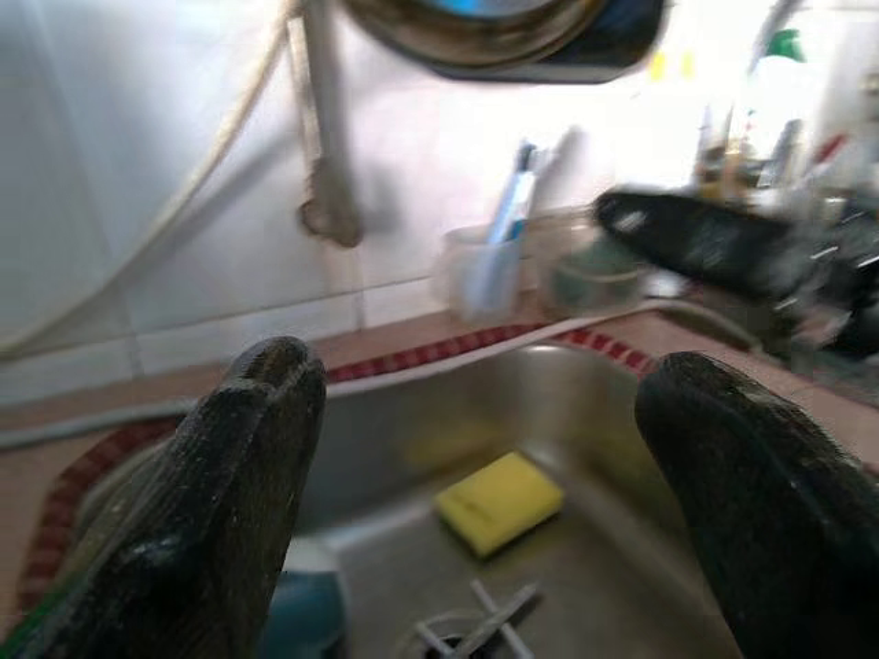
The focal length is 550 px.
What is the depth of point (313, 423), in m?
0.098
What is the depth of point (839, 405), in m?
0.367
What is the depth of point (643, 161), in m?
0.526
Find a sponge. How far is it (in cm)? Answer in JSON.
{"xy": [499, 500], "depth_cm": 48.4}
